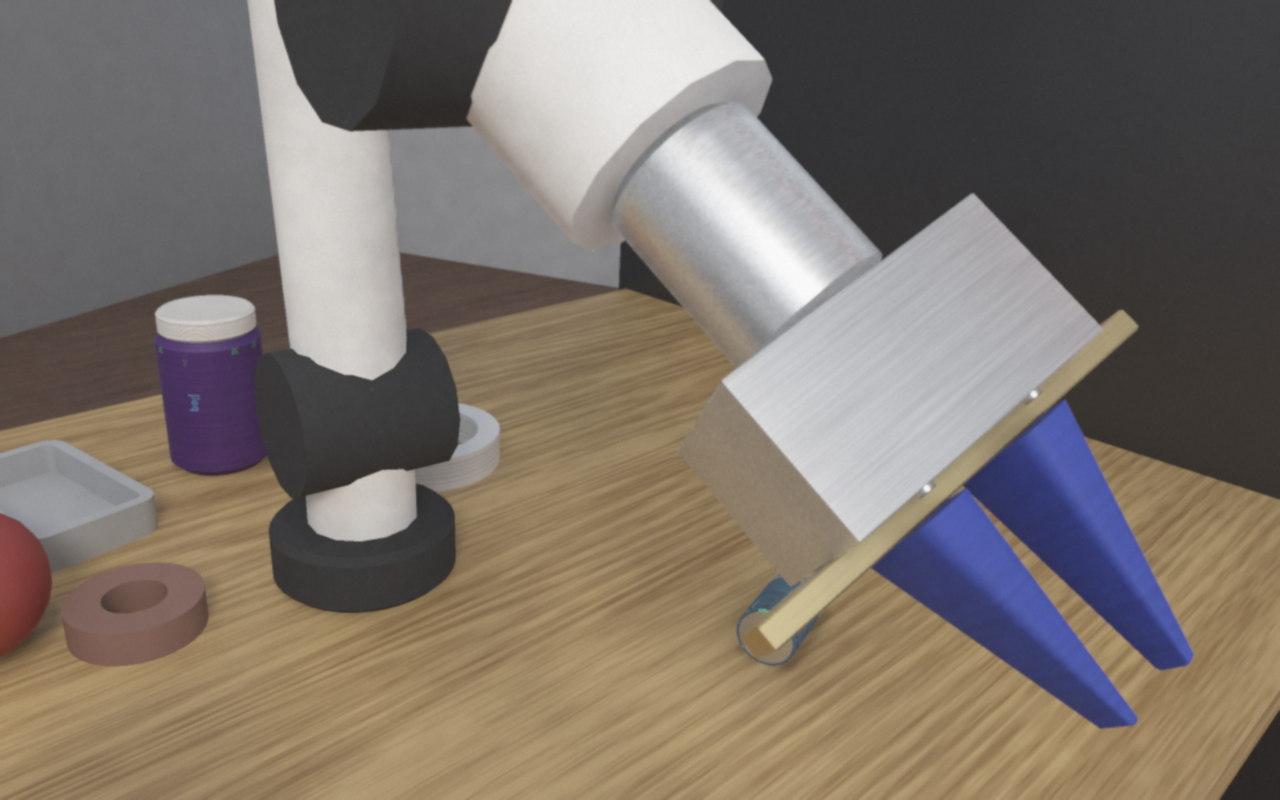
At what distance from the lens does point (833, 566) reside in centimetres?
20.8

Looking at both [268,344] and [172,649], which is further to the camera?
[268,344]

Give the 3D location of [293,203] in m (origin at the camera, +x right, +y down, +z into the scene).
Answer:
(-0.173, -0.098, 0.515)

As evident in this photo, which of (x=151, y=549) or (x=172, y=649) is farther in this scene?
(x=151, y=549)

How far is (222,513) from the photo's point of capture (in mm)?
663

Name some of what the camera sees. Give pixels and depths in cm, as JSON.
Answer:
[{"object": "tray", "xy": [70, 494], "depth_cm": 67.0}]

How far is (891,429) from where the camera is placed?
20.4 cm

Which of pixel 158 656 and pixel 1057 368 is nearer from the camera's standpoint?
pixel 1057 368

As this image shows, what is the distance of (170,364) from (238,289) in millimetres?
3534

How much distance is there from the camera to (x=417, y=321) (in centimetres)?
370.4

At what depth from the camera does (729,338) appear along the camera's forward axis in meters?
0.227

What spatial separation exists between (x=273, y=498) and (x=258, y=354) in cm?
10.0

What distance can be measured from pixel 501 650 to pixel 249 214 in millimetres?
4129

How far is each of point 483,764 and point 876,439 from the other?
0.325 metres

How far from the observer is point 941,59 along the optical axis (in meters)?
0.858

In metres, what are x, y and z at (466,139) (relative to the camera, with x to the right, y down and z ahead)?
(-0.720, -1.081, 4.286)

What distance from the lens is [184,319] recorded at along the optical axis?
66.9cm

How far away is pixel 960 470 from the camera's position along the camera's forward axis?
220mm
